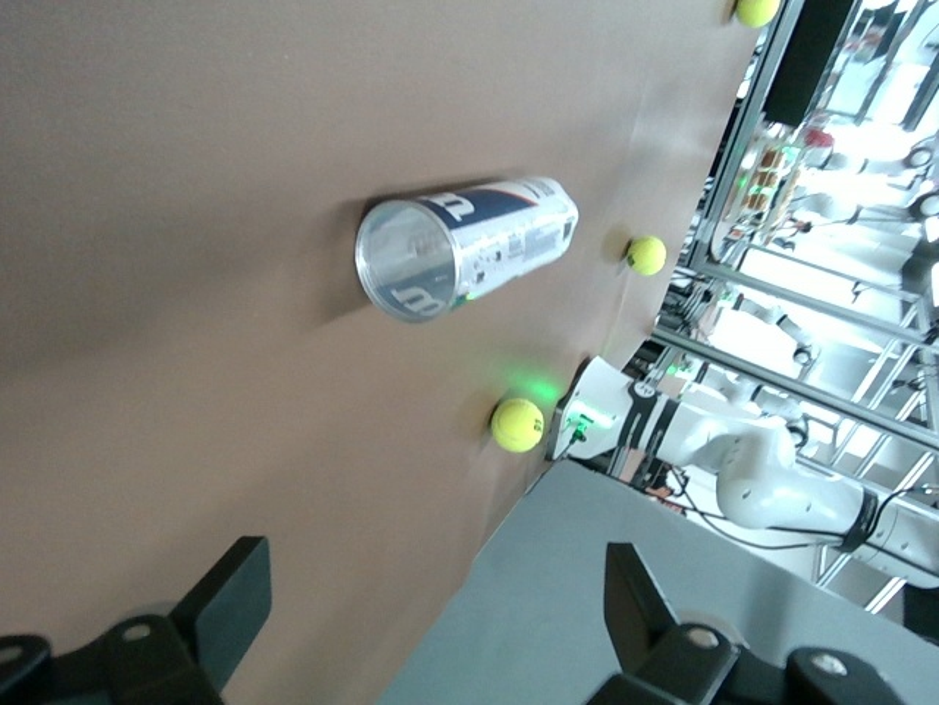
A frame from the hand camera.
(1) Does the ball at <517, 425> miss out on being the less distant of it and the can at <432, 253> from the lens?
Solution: Yes.
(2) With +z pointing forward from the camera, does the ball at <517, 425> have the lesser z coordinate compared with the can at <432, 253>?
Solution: No.
